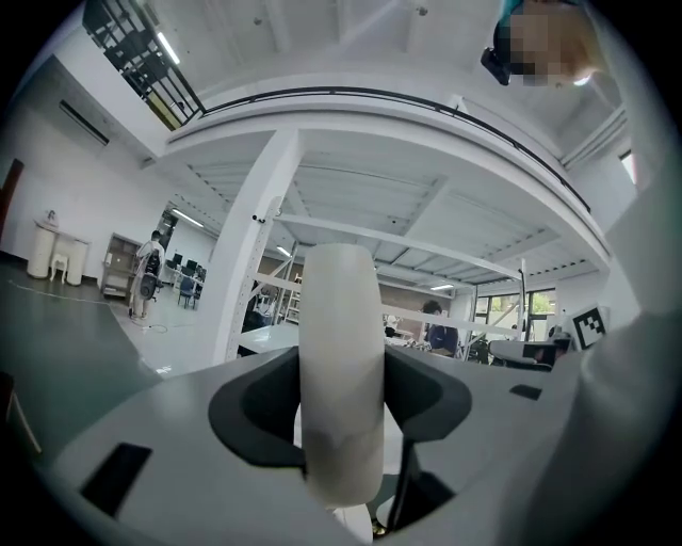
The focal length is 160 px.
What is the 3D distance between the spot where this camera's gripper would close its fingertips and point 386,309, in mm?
810

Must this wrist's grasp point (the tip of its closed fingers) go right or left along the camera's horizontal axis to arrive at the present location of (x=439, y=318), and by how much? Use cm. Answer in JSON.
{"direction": "right", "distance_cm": 57.4}

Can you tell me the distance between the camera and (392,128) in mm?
1006

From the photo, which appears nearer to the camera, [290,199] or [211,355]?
[211,355]

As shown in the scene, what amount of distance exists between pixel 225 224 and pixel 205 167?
2389 mm

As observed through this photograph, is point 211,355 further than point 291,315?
No

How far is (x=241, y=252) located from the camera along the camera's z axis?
0.88 metres

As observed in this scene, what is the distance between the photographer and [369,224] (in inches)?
116.53

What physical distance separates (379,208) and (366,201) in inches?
10.17

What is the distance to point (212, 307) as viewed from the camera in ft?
2.67

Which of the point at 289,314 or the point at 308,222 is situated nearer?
the point at 308,222

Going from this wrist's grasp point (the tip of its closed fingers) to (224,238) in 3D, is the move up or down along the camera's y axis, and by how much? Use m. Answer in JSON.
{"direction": "up", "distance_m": 0.260}

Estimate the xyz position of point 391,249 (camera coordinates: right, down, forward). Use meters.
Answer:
(0.370, -0.155, 1.115)

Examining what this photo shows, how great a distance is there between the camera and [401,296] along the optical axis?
5.89m

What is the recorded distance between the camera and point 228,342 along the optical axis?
2.906 feet

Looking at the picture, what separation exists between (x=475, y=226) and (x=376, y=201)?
1632mm

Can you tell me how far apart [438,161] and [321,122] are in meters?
1.03

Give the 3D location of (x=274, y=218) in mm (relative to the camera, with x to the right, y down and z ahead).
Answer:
(-440, -353, 1005)

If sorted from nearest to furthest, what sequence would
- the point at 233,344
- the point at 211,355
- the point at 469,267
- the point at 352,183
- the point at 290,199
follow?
the point at 211,355 → the point at 233,344 → the point at 469,267 → the point at 352,183 → the point at 290,199

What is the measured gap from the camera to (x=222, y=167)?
1992mm

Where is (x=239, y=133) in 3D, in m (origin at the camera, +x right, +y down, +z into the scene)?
(-0.984, -1.338, 1.128)

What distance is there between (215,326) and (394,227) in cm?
291.6

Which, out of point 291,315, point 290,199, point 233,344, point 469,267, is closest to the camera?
point 233,344

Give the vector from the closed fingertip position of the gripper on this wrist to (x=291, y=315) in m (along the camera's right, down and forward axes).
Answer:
(-1.977, 1.759, 6.128)

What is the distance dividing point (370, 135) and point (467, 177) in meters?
0.92

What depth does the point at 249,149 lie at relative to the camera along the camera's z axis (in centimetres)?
138.1

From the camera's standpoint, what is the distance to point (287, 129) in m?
1.07
